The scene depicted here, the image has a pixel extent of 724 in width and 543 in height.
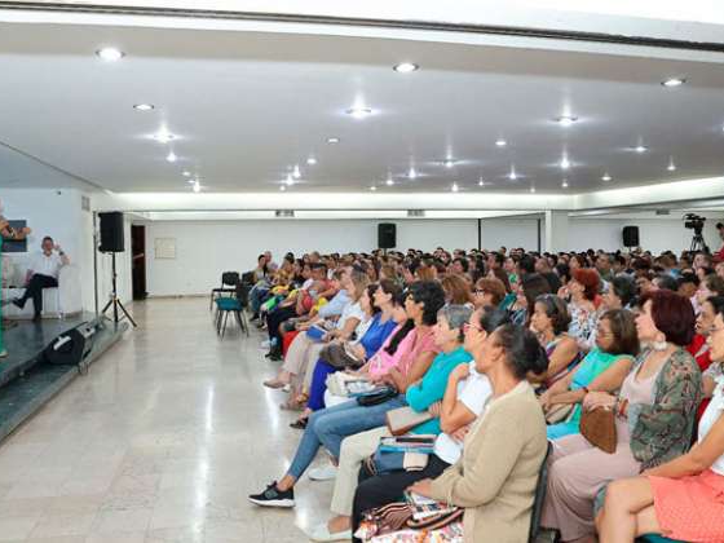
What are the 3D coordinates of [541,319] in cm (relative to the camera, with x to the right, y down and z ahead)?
(104, 28, 393)

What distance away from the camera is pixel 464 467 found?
229cm

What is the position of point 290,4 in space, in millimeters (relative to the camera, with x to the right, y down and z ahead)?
(-245, -915, 2363)

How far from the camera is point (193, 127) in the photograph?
6441 millimetres

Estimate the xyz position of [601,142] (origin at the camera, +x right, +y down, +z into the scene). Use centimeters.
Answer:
(275, -147, 777)

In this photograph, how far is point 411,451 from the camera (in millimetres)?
2879

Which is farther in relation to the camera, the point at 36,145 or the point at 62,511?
the point at 36,145

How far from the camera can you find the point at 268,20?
7.83 feet

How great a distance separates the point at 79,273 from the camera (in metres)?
11.9

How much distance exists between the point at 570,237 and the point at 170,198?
41.6ft

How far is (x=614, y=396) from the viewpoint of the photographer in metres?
3.04

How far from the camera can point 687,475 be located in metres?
2.26

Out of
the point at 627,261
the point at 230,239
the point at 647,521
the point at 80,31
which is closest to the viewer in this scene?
the point at 647,521

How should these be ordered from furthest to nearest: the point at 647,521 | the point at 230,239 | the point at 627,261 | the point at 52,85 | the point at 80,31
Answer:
the point at 230,239 > the point at 627,261 > the point at 52,85 > the point at 80,31 > the point at 647,521

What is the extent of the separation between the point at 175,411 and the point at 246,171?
5366 millimetres

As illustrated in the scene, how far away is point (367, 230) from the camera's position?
20.3m

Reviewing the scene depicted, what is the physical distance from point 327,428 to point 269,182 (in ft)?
30.5

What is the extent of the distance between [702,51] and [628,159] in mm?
7090

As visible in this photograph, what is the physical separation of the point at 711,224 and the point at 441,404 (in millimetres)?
22737

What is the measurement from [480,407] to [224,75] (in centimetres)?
282

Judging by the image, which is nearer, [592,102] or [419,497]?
[419,497]

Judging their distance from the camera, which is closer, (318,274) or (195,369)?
(195,369)

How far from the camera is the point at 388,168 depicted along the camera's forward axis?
10.4 m
